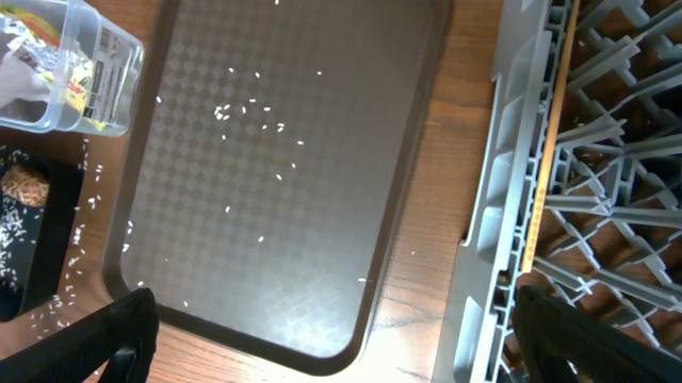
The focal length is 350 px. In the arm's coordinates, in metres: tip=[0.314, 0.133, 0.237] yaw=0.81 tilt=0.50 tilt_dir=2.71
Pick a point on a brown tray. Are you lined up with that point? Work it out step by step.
Brown tray: pixel (261, 271)
Spot straight below the gripper: (382, 237)
Error right in the picture ≈ -0.123 m
Error up in the picture ≈ -0.039 m
Picture right, in the arm's axes = (cos(yaw), sin(yaw)) = (cos(0.81), sin(0.81)) = (0.689, 0.724)
Picture up, in the arm's axes = (-sin(yaw), cos(yaw)) = (-0.724, 0.689)
Move = error right × picture right + error up × picture up = -0.123 × (0.689, 0.724) + (-0.039) × (-0.724, 0.689) = (-0.057, -0.116) m
Target = tip + move = (0.314, 0.133) + (-0.057, -0.116) = (0.257, 0.017) m
Length of the move = √((-0.057)² + (-0.116)²) = 0.129 m
Lined up (within 0.02 m)? 0.129 ≥ 0.02, so no
